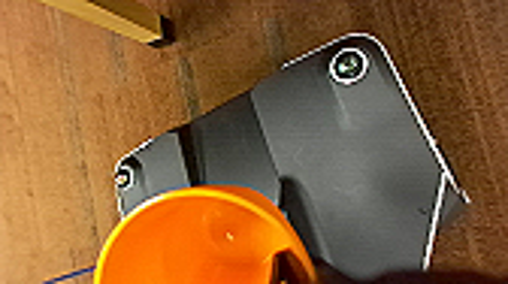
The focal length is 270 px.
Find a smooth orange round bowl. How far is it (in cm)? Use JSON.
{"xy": [207, 234], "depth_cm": 16.8}
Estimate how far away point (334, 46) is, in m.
0.442
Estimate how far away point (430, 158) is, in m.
0.372
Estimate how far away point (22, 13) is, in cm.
129.3
